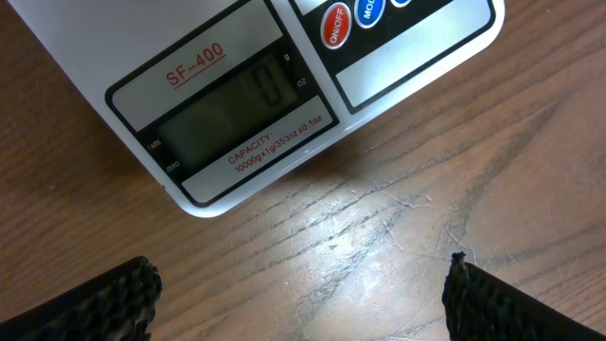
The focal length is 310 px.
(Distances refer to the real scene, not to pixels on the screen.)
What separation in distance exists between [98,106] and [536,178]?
0.20m

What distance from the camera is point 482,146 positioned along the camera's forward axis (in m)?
0.15

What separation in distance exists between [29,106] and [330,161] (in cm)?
13.0

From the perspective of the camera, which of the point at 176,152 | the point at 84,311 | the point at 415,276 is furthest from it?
the point at 415,276

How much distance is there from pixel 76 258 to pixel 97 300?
0.10 meters

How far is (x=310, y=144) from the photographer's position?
12.5cm

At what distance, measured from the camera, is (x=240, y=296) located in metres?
0.16

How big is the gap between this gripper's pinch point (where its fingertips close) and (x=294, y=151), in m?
0.05

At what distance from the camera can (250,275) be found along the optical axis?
153 mm

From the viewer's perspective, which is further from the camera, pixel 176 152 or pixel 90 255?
pixel 90 255

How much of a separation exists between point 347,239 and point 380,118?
0.198 ft

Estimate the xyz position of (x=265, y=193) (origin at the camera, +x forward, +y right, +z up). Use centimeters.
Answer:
(14.4, -1.8, -1.1)

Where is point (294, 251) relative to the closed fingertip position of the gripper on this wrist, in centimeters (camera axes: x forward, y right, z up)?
(5.7, -0.4, -0.6)

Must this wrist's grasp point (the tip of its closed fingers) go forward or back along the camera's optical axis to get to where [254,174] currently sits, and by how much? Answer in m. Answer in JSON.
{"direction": "forward", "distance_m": 0.030}

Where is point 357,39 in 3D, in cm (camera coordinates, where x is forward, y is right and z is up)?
(11.5, 2.0, 4.9)

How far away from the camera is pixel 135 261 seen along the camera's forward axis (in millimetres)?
88

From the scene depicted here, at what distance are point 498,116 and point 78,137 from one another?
0.19m

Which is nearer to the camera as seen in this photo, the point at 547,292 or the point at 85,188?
the point at 85,188

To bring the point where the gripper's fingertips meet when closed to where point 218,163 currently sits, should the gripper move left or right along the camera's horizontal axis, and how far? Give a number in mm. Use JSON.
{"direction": "left", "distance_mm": 33}

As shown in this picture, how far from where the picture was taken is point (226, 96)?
0.375ft

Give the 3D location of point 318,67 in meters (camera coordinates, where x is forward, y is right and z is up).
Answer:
(0.116, 0.005, 0.039)

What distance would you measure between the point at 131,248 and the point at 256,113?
0.299 feet

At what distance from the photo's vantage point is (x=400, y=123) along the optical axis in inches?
5.58

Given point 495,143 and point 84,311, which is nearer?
point 84,311

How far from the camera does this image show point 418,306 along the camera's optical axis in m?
0.17

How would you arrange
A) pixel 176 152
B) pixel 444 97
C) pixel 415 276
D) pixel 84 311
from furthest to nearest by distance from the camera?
1. pixel 415 276
2. pixel 444 97
3. pixel 176 152
4. pixel 84 311

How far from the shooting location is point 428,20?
11.6 cm
